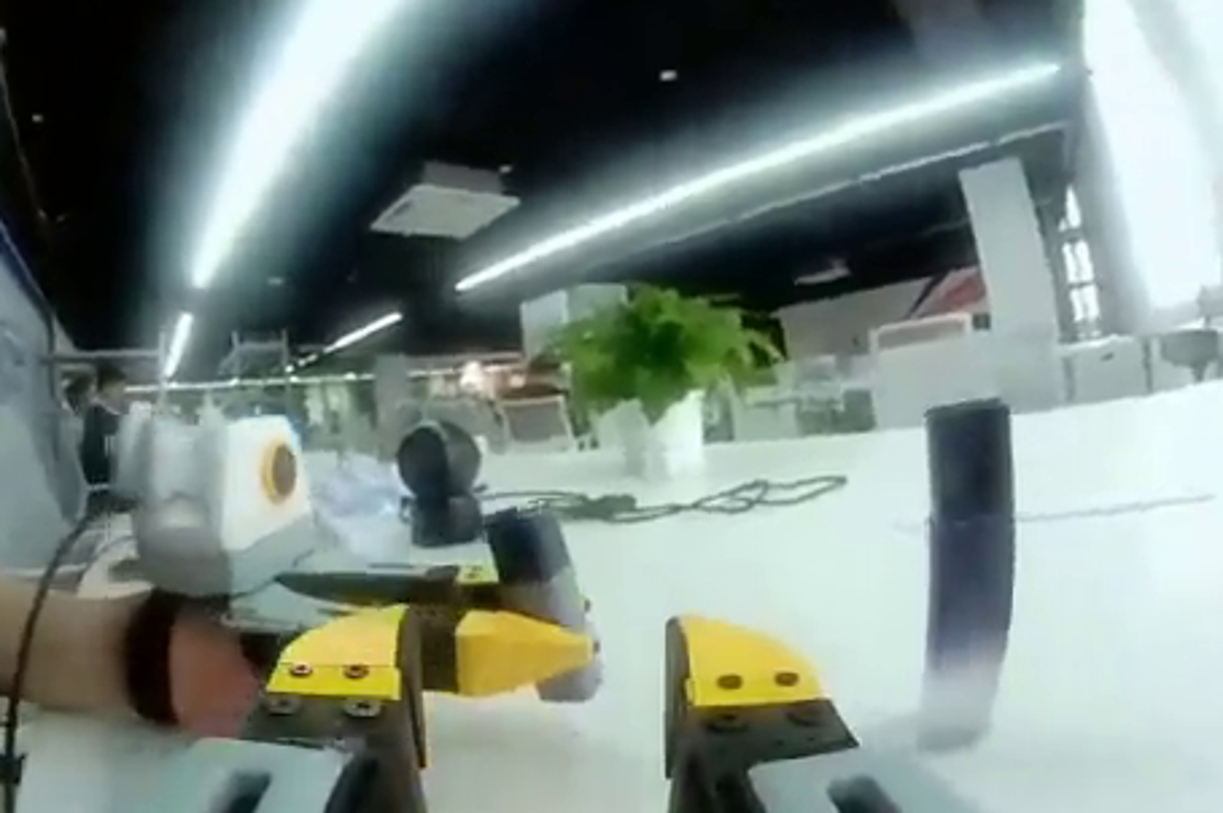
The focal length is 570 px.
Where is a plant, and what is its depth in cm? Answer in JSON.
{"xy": [655, 348], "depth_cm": 86.9}
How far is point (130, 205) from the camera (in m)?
3.146
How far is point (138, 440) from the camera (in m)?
0.174
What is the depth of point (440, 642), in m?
0.173
